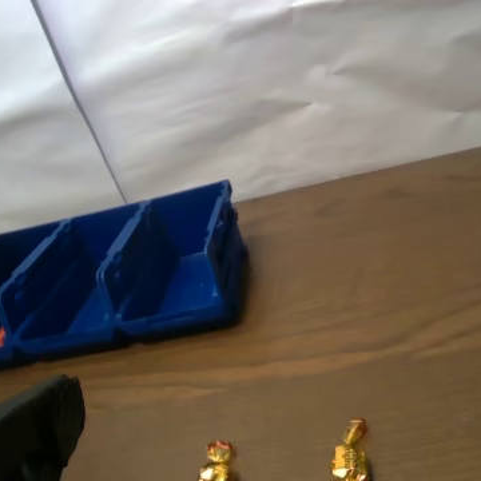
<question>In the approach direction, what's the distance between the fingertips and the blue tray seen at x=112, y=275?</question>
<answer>I'd say 24.4 centimetres.</answer>
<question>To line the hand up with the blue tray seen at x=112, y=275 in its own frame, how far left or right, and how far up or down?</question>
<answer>Go 15.9 centimetres to the left and 12.9 centimetres down.</answer>
